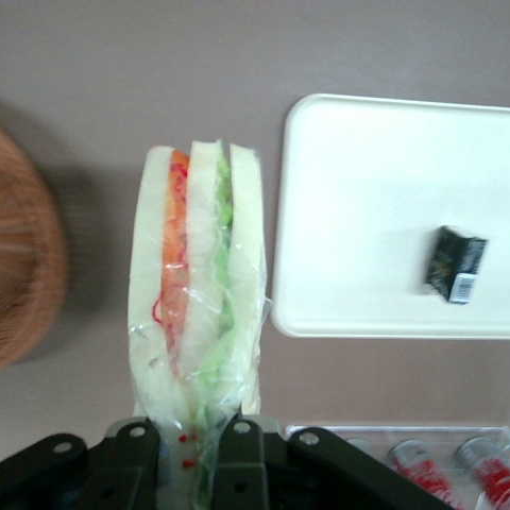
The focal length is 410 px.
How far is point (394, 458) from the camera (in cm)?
54.9
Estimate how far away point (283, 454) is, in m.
0.111
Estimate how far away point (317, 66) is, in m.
0.405
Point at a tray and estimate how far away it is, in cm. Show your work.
Position in the image: (379, 203)
Edge pixels: (431, 338), (437, 103)
Apparent size = sqrt((437 - 431)^2 + (338 - 103)^2) = 235 px
True size: about 27.1 cm
Depth = focal length * true size / apparent size = 410 * 27.1 / 235 = 47.3 cm
